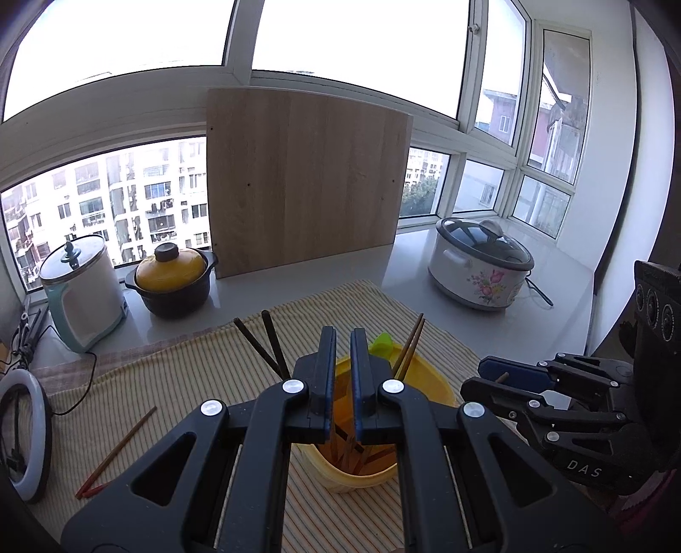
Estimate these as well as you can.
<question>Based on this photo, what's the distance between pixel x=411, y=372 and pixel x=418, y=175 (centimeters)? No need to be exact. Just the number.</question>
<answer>87</answer>
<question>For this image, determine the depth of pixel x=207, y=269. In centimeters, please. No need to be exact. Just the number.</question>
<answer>45</answer>
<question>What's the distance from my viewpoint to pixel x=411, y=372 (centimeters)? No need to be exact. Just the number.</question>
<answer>26</answer>
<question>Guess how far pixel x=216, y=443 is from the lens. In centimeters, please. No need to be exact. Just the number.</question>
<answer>5</answer>
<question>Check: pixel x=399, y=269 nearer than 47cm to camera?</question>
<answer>No</answer>
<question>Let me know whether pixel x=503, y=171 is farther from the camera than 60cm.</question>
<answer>Yes</answer>
